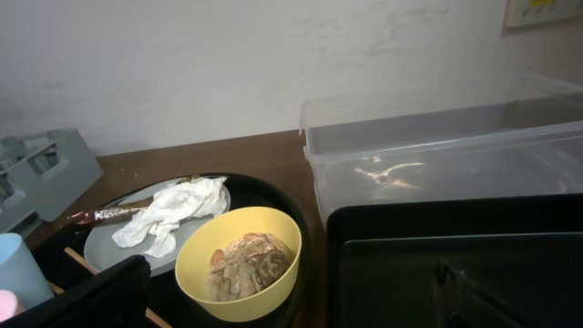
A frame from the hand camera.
Someone facing the camera is told to glance toward the plate at <104, 253>. With 12 o'clock straight ahead, should they glance nearer 3 o'clock or 9 o'clock?
3 o'clock

Which side of centre would the plate at <104, 253> appear on in a copy of this photo wrongly mirrored left-to-right once, right or left?
right

Would packing the thin wooden chopstick at <71, 253> away shrink the tally of items left of the gripper in the camera's view?
yes

